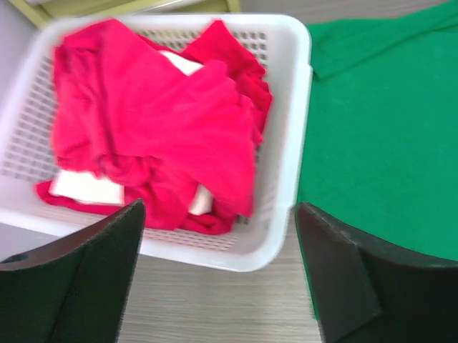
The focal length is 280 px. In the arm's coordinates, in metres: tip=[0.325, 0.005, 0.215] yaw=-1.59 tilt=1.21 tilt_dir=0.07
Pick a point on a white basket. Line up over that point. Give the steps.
White basket: at (277, 39)
Going straight down, the gripper lands at: (253, 235)
Offset right in the picture ≈ 0.035 m
Offset up in the picture ≈ 0.207 m
Picture right, in the arm's axes = (cos(yaw), sin(yaw)) = (cos(-1.59), sin(-1.59)) = (-0.019, -1.000)
Picture up, in the arm's axes = (-sin(yaw), cos(yaw)) = (1.000, -0.019)
Move = offset right · picture right + offset up · picture up = 0.035 · (-0.019, -1.000) + 0.207 · (1.000, -0.019) = (0.206, -0.039) m
New position = tip + move = (0.325, 0.005) + (0.206, -0.039) = (0.531, -0.034) m
Length of the move = √(0.206² + (-0.039)²) = 0.210 m
Lined up to begin with (within 0.02 m)? 0.210 ≥ 0.02, so no
